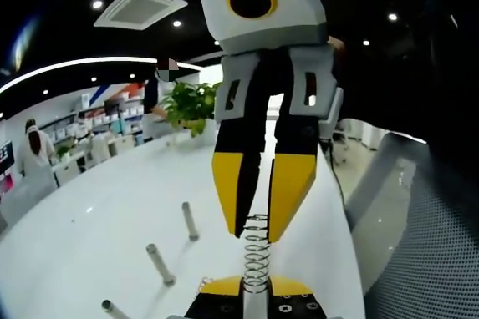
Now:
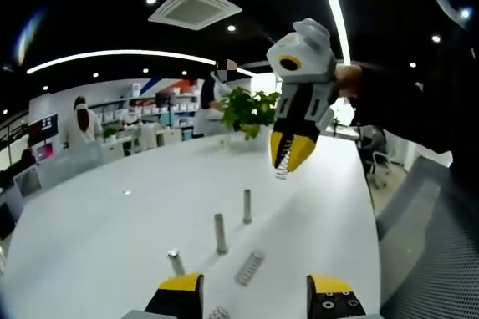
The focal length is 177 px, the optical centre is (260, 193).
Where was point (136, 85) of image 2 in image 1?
[85, 96]
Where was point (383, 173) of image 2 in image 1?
[341, 149]
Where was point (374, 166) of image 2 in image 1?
[332, 144]
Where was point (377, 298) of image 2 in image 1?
[361, 304]
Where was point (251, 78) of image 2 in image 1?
[198, 72]
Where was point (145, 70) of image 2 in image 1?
[94, 79]
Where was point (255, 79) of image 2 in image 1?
[202, 73]
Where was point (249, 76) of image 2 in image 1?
[196, 70]
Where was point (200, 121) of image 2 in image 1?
[146, 125]
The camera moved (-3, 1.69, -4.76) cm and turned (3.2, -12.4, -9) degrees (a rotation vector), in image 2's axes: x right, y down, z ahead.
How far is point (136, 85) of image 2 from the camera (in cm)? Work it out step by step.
In image 1: (85, 96)
Lens distortion: too large to triangulate
Depth ≈ 295.5 cm
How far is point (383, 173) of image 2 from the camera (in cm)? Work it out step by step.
In image 1: (341, 149)
Lens distortion: too large to triangulate
Depth ≈ 320.0 cm
